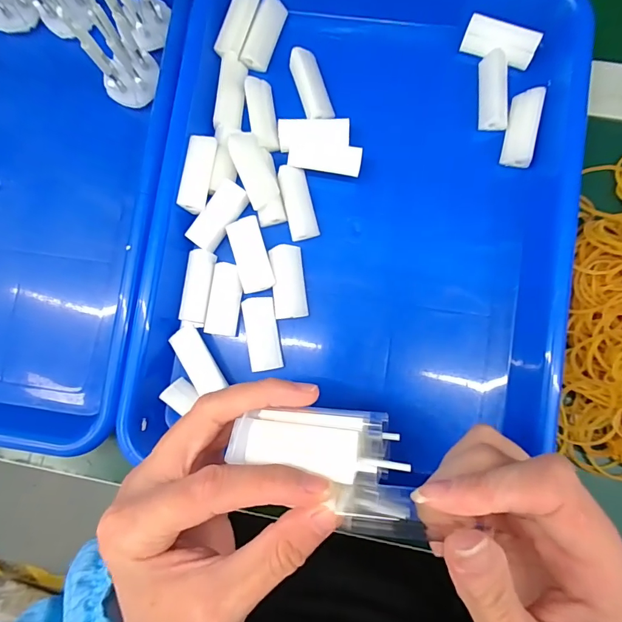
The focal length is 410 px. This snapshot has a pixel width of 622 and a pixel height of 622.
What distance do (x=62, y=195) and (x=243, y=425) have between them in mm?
222

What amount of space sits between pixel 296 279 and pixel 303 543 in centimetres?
15.3

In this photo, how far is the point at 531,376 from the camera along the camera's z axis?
23.8 cm

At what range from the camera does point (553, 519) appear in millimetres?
129

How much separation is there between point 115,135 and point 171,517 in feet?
0.837

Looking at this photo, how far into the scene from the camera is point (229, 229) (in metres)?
0.257

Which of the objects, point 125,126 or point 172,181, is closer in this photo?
point 172,181

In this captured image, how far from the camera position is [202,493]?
0.147 m

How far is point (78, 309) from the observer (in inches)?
10.71

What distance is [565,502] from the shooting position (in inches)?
5.01

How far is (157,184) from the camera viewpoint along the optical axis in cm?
25.0

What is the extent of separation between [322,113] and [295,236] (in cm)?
8.4

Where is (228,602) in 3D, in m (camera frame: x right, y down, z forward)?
(-0.029, 0.104, 0.144)

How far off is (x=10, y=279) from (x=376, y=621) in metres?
0.309

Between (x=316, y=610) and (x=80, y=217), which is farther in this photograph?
(x=80, y=217)

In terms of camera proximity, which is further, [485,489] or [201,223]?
[201,223]

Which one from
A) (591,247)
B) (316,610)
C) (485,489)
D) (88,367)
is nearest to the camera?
(485,489)

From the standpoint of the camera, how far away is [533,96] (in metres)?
0.253

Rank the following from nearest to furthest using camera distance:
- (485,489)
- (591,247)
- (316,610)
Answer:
(485,489) → (316,610) → (591,247)

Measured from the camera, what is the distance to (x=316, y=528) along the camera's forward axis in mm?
150

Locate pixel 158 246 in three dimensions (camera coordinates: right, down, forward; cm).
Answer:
(-9.2, -3.9, 24.6)

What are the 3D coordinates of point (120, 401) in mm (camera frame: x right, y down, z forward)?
(-113, 53, 240)

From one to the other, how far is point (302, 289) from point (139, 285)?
0.327 ft
